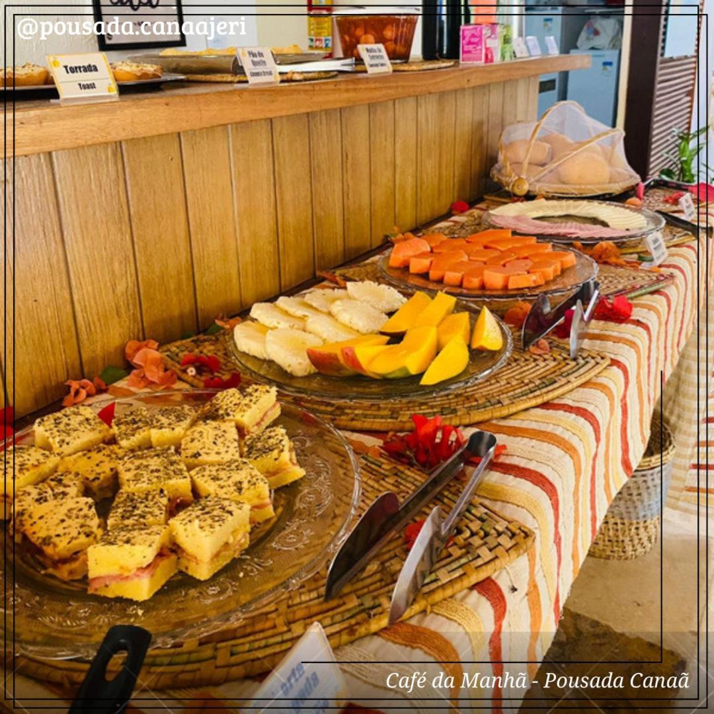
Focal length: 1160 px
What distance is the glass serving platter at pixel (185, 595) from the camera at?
0.894 m
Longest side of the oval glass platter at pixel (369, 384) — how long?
0.277 m
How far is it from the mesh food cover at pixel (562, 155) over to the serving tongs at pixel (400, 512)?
1.398 m
